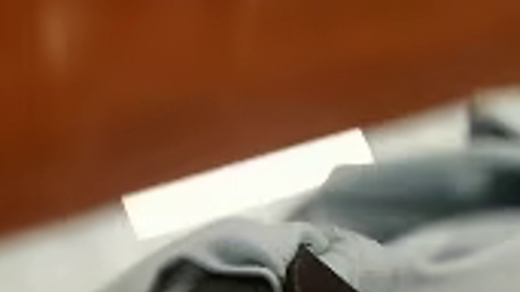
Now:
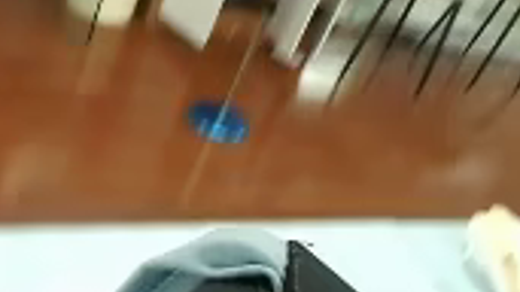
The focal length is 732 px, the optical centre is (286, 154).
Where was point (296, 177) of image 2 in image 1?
[372, 23]
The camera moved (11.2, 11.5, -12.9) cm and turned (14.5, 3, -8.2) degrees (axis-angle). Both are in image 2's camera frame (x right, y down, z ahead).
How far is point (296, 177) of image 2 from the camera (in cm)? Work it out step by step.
In image 1: (372, 23)
Lens distortion: small
Corrected for the turn = (372, 23) rotated by (-14.5, -3, 8.2) degrees = (337, 220)
Disparity in y = 220 - 177 = 43 px
Pixels from centre = 220 - 154 = 66 px
Depth = (focal length · move down - pixels from centre · move ahead) / disparity = (732 · 11.5 - 66 · (-12.9)) / 43 = (8418 - (-851.4)) / 43 = 9269.4 / 43 = 215.6 cm
